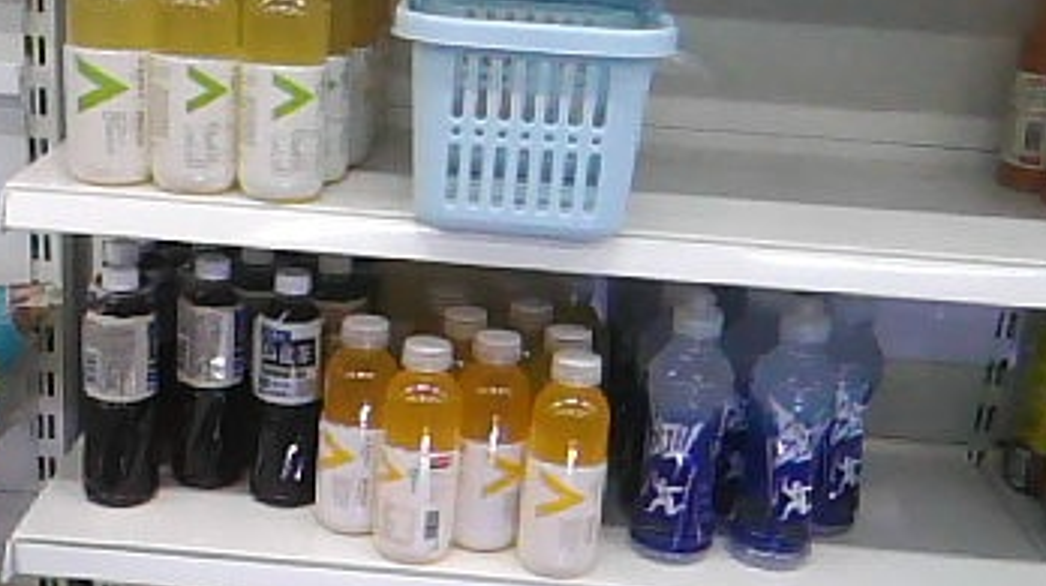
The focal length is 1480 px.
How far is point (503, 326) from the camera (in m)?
1.306
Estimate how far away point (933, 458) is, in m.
1.490
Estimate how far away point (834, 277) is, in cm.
109.8
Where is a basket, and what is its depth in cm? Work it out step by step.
Position in the image: (542, 46)
Endpoints: (412, 84), (646, 98)
Size in the image = √((646 - 412)² + (98 - 84)²) = 234 px
True size ≈ 16.3 cm
Depth = focal length × true size / size in the image = 1480 × 16.3 / 234 = 103.1 cm
